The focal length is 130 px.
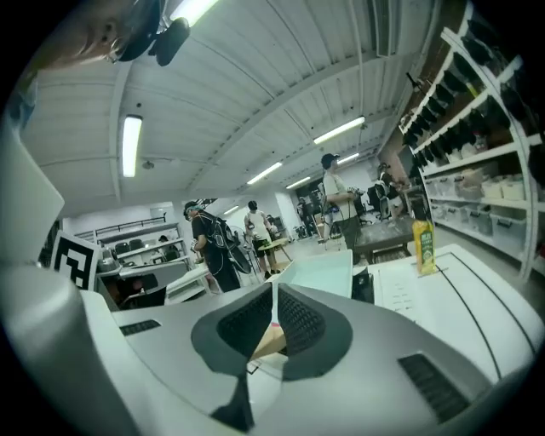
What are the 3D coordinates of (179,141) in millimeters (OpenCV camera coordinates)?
(-1758, -1412, 1820)

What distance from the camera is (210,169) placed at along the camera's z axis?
2798 mm

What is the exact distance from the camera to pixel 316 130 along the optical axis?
291.3cm

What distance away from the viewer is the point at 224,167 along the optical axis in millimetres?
3309

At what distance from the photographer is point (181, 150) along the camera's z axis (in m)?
2.050

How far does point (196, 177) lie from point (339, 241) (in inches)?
175.32

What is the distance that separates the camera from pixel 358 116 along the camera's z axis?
2.493 meters

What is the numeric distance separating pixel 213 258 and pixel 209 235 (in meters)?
0.290

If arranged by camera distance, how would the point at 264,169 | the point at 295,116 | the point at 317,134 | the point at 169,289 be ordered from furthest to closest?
the point at 264,169 > the point at 317,134 > the point at 295,116 > the point at 169,289

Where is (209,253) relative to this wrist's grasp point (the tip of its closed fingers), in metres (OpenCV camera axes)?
(-0.805, 0.376, 1.362)

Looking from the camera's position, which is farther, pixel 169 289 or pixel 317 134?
pixel 317 134

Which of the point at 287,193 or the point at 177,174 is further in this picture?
the point at 287,193

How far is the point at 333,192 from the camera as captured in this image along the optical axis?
1.593 m

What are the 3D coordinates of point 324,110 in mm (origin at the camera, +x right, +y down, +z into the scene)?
(1053, -2353, 2196)

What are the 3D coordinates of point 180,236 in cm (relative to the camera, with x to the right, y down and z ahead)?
(-264.8, 49.2, 312.2)

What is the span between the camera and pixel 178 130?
5.218 feet

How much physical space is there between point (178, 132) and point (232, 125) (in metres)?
0.962

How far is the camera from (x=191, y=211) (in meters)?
1.578

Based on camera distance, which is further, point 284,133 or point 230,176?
point 230,176

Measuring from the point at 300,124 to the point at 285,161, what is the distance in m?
1.570

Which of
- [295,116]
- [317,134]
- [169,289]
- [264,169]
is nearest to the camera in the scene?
[169,289]

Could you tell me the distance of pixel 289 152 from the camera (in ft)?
12.098

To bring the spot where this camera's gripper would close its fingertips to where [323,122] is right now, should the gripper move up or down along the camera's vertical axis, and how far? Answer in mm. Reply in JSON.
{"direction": "up", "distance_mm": 2424}

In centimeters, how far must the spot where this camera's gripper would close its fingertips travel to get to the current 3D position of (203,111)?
244.9

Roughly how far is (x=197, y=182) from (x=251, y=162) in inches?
64.66

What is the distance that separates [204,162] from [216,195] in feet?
5.963

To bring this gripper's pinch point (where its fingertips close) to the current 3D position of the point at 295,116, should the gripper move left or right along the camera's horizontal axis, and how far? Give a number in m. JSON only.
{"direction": "right", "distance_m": 0.436}
